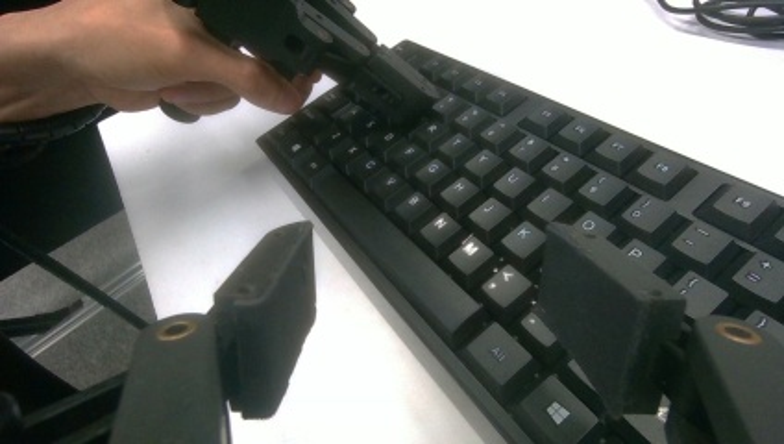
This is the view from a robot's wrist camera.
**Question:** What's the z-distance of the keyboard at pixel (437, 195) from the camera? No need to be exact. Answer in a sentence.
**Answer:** From the viewpoint of this photo, the keyboard at pixel (437, 195) is 19 cm away.

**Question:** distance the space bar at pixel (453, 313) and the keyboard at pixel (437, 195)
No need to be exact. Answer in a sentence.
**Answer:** The distance of the space bar at pixel (453, 313) from the keyboard at pixel (437, 195) is about 6 cm.

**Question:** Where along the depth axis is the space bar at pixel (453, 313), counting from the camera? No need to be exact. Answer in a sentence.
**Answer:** From the viewpoint of this photo, the space bar at pixel (453, 313) is 14 cm away.

